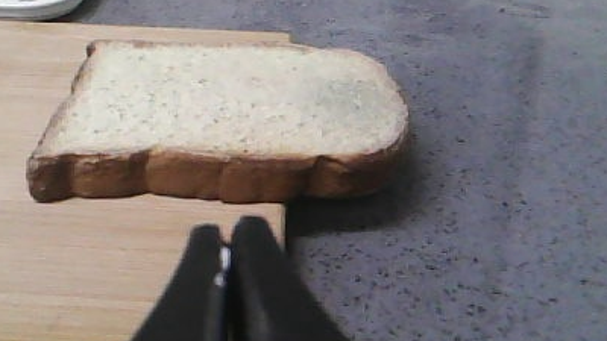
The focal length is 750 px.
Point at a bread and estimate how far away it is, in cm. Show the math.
Pixel: (232, 122)
Edge pixels: (51, 120), (407, 123)
Apparent span = sqrt((407 - 51)^2 + (123 - 120)^2) = 356 px
Actual span: about 13.6 cm
Distance = focal length * actual span / apparent span = 750 * 13.6 / 356 = 28.7 cm
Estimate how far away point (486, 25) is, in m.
0.475
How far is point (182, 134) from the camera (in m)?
0.276
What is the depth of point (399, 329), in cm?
23.1
